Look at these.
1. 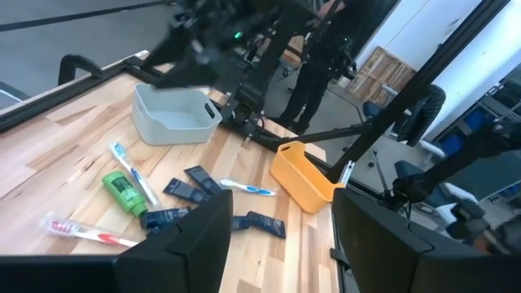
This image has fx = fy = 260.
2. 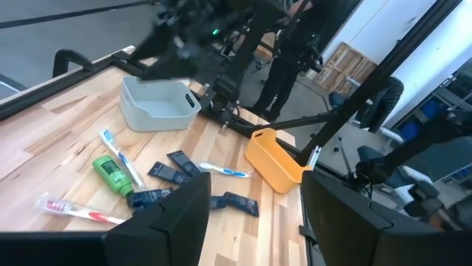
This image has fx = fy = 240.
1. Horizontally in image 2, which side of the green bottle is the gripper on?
Right
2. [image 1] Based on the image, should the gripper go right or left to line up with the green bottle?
Left
